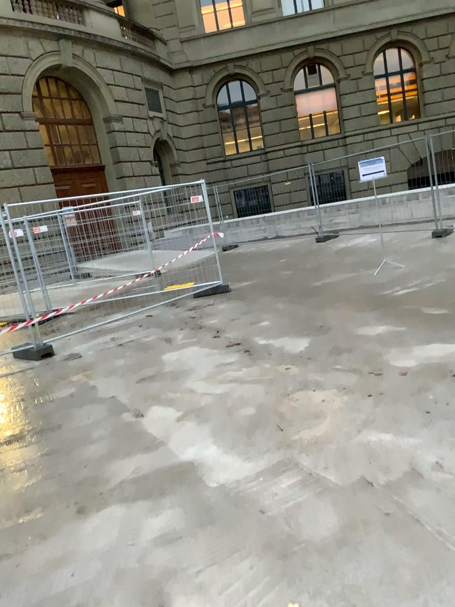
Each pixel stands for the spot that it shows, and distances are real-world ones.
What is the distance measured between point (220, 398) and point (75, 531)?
165 centimetres

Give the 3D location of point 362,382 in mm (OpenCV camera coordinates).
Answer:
(1020, 636, 3768)

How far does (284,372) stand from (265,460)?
147 cm

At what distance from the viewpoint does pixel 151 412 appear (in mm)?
3883

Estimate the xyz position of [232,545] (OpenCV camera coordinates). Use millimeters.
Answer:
(25, 1080, 2186)

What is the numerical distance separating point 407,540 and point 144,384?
2958 mm

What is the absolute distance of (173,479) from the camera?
2842 mm

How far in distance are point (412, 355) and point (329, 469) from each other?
1.76 meters

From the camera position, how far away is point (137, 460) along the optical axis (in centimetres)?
315

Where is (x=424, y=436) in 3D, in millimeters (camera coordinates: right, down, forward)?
(1099, 775, 2795)

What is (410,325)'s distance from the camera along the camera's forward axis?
496 centimetres

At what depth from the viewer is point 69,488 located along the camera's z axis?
116 inches

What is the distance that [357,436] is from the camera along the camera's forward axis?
117 inches

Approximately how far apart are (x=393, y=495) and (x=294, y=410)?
3.97ft

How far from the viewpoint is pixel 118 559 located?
222 cm

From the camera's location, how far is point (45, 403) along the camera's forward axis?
179 inches

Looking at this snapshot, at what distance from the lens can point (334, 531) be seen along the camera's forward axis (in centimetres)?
216
